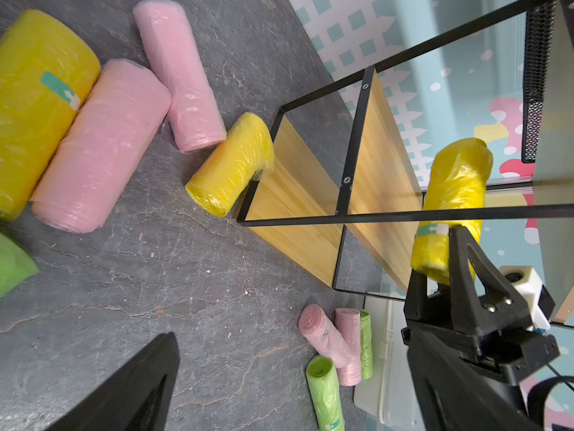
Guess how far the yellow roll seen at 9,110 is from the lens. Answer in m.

0.160 metres

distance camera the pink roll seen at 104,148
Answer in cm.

19.6 centimetres

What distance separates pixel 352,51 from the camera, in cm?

55.2 centimetres

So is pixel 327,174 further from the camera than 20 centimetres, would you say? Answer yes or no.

yes

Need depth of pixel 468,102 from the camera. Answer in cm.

58.5 centimetres

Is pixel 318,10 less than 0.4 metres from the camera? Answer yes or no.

no

